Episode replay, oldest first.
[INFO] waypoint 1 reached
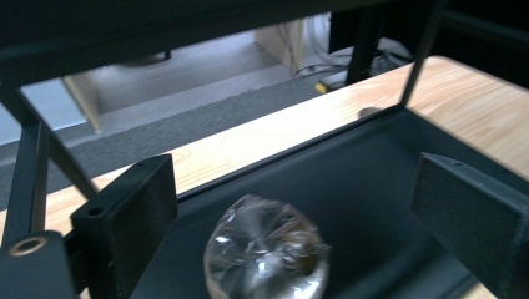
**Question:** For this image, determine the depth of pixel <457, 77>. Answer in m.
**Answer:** Depth: 0.48 metres.

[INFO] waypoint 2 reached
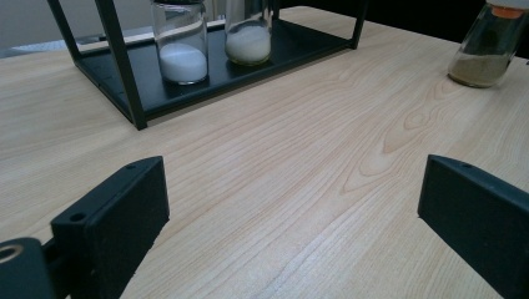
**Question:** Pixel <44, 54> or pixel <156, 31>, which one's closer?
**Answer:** Pixel <156, 31> is nearer.

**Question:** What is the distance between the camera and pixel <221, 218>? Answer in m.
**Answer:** Estimated at 0.20 metres.

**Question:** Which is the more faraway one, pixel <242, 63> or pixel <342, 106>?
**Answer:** pixel <242, 63>

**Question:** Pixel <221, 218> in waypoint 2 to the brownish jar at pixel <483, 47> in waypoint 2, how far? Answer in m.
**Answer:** Straight line: 0.42 metres.

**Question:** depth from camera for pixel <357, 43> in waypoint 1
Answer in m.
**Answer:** About 1.32 metres from the camera.

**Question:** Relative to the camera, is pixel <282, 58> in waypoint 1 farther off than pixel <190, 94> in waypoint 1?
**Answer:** Yep.

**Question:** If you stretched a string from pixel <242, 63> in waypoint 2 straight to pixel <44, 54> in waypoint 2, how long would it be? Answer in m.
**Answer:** The distance is about 0.31 metres.

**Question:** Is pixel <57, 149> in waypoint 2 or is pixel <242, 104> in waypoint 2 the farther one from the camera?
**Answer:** Farther: pixel <242, 104> in waypoint 2

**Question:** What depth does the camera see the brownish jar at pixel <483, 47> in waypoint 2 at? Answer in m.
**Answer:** 0.37 metres or so.

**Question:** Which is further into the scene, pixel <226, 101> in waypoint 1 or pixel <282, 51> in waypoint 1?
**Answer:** It's pixel <282, 51> in waypoint 1.

